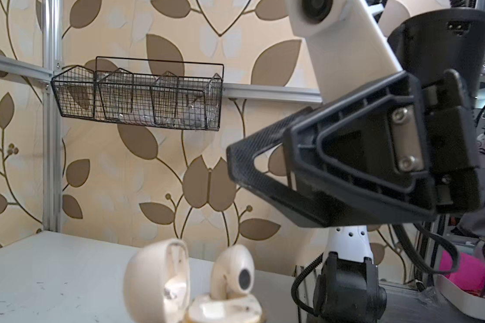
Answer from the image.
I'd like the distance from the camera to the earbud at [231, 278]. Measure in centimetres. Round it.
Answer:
Close to 8 centimetres.
